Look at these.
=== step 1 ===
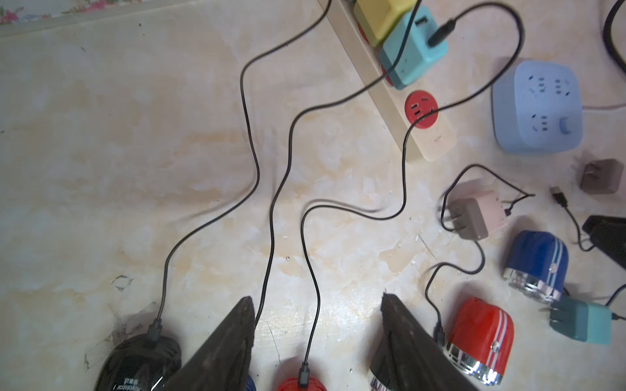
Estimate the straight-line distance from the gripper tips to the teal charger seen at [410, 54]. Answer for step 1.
approx 18.8cm

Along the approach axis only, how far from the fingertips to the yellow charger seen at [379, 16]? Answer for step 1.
16.1cm.

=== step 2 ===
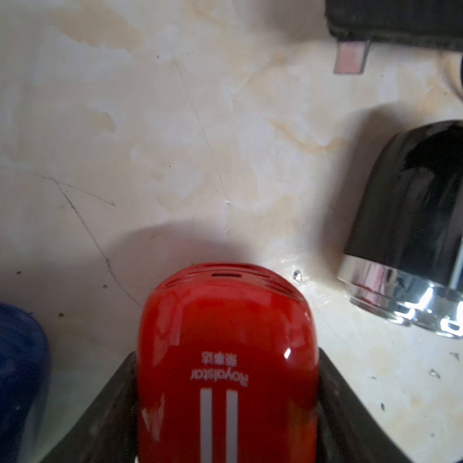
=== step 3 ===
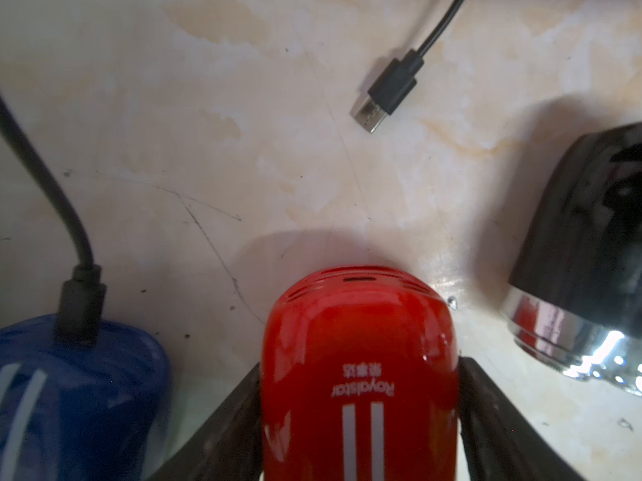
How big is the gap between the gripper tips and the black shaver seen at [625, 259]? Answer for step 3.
Around 8.2cm to the black shaver seen at [625, 259].

